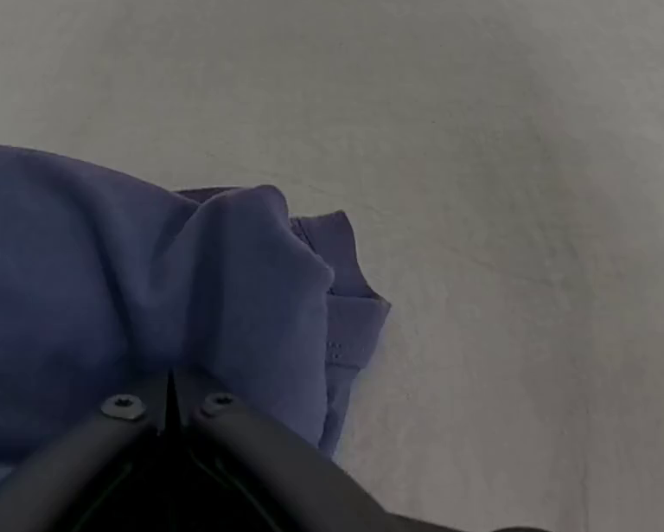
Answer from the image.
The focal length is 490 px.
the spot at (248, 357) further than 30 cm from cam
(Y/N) N
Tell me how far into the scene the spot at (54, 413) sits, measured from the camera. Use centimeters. Close to 11 cm.
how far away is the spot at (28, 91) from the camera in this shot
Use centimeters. 18 cm.
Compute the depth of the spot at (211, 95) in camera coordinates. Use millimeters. It's 196 mm away.
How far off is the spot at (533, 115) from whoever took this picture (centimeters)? 22 cm.
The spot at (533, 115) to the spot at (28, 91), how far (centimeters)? 24 cm
